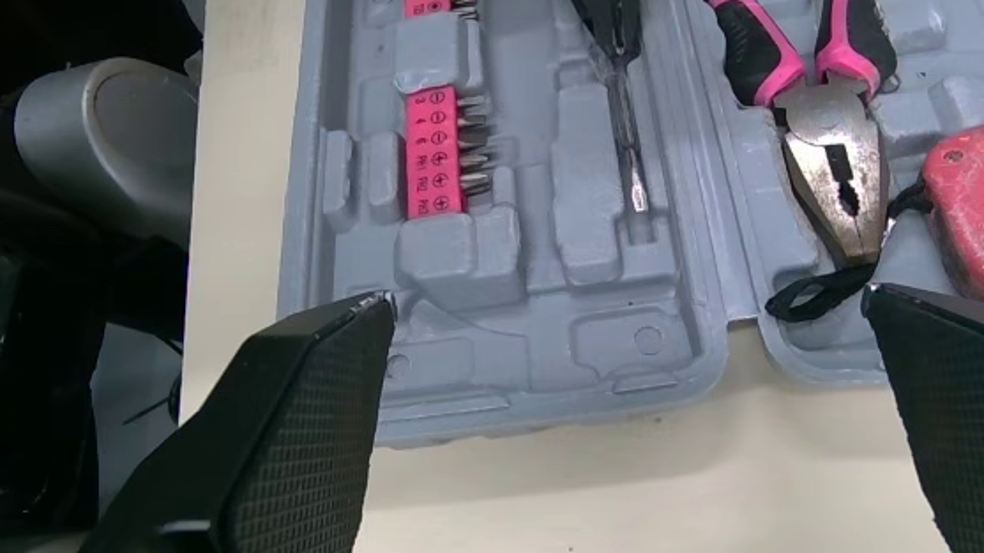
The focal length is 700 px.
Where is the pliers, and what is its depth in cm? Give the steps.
Location: (832, 143)
Edge pixels: (730, 82), (891, 43)
Apparent size = sqrt((891 - 730)^2 + (82 - 43)^2) = 166 px
Real size ≈ 4.8 cm
Depth = focal length * real size / apparent size = 700 * 4.8 / 166 = 20.2 cm
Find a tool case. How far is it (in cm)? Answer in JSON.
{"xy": [543, 317], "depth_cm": 19.2}
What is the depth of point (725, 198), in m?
0.190
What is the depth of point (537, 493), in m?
0.180
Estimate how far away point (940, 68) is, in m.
0.207
